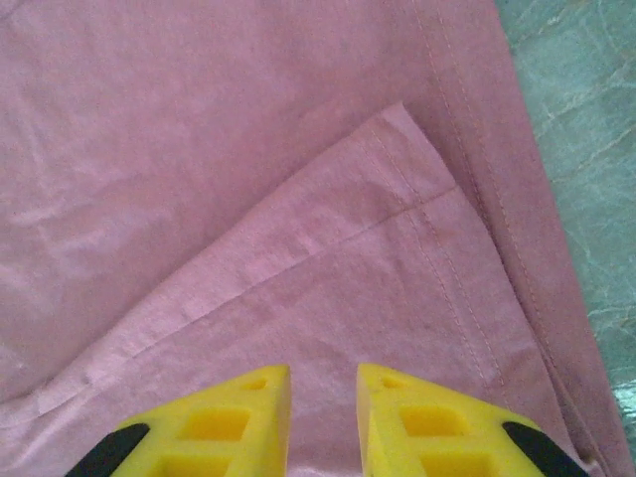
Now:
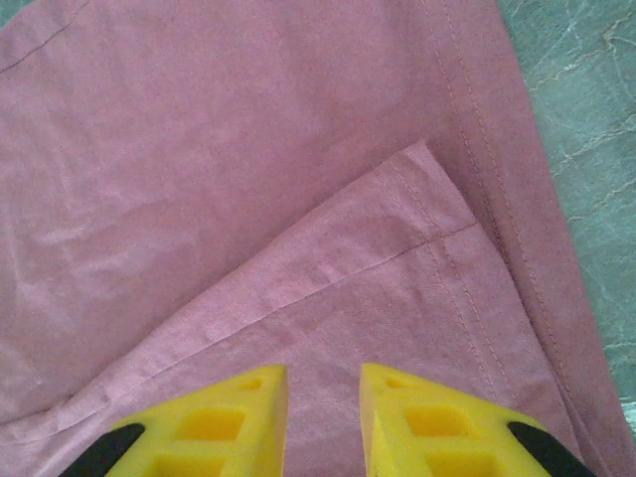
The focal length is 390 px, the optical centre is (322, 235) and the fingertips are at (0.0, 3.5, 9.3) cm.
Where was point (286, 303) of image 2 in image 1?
[266, 277]
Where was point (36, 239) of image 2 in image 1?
[11, 220]
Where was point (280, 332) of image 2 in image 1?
[260, 307]
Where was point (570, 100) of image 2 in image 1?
[554, 56]
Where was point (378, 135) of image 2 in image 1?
[355, 98]
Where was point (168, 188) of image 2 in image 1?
[143, 162]
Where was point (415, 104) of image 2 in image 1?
[393, 65]
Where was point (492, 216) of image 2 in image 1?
[473, 179]
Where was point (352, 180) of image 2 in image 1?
[329, 146]
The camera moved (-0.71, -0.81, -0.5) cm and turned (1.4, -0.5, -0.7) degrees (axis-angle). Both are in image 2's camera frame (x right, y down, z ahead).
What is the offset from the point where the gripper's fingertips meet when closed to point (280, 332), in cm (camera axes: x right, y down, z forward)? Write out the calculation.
In image 1: (260, 307)
Lens distortion: small
Corrected for the turn = (260, 307) rotated by (-1.4, 0.5, 0.7) degrees = (262, 316)
Shift in x = 262 - 280 = -18 px
Pixels from centre = 262 - 322 = -60 px
Depth = (focal length × move right - pixels from centre × move ahead) / shift = (390 × (-0.71) - (-60) × (-0.5)) / (-18) = (-276.9 - 30) / (-18) = -306.9 / (-18) = 17.0 cm
Right of the camera = (x - centre x) × depth / focal length = (280 - 322) × 17.0 / 390 = -1.8 cm
Down from the camera = (y - centre y) × depth / focal length = (332 - 235) × 17.0 / 390 = 4.2 cm
Offset = (right, down, depth) - fingertips = (-1.8, 4.2, 17.0) - (0.0, 3.5, 9.3) = (-1.8, 0.7, 7.7) cm
Between the fingers? no
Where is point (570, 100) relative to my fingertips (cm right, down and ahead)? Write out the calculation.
In image 1: (554, 56)
Lens distortion: small
Corrected for the turn = (554, 56) rotated by (-1.4, 0.5, 0.7) degrees = (558, 69)
Shift in y = 69 - 100 = -31 px
Pixels from centre = 69 - 235 = -166 px
Depth = (focal length × move down - pixels from centre × move ahead) / shift = (390 × (-0.81) - (-166) × (-0.5)) / (-31) = (-315.9 - 83) / (-31) = -398.9 / (-31) = 12.9 cm
Right of the camera = (x - centre x) × depth / focal length = (570 - 322) × 12.9 / 390 = 8.2 cm
Down from the camera = (y - centre y) × depth / focal length = (100 - 235) × 12.9 / 390 = -4.5 cm
Offset = (right, down, depth) - fingertips = (8.2, -4.5, 12.9) - (0.0, 3.5, 9.3) = (8.2, -8.0, 3.6) cm
Between the fingers? no
